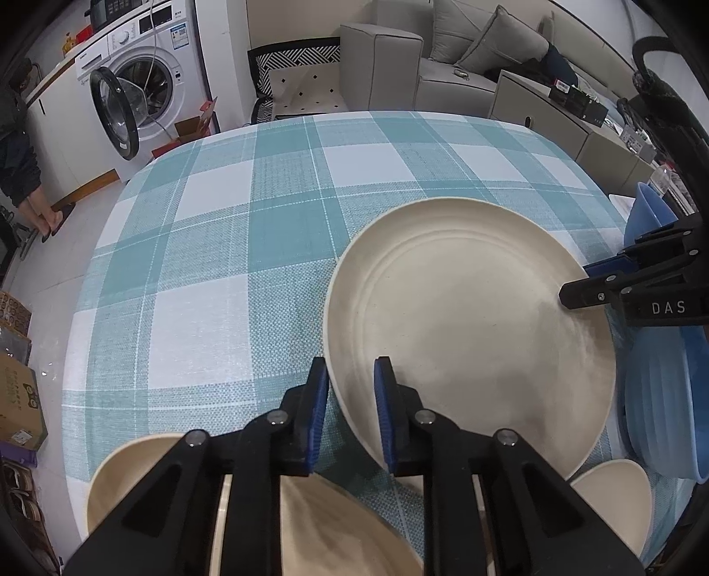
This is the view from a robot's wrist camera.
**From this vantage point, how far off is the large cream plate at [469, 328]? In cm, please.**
15.6 centimeters.

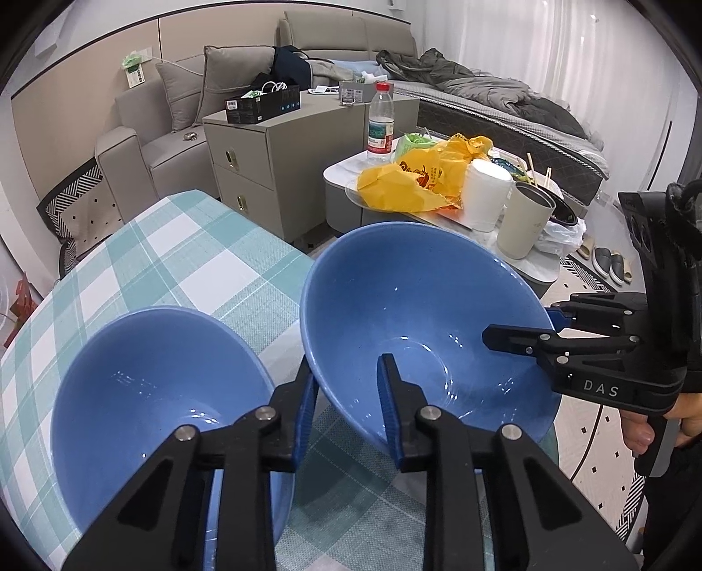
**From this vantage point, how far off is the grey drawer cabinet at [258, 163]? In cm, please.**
62.9 centimeters.

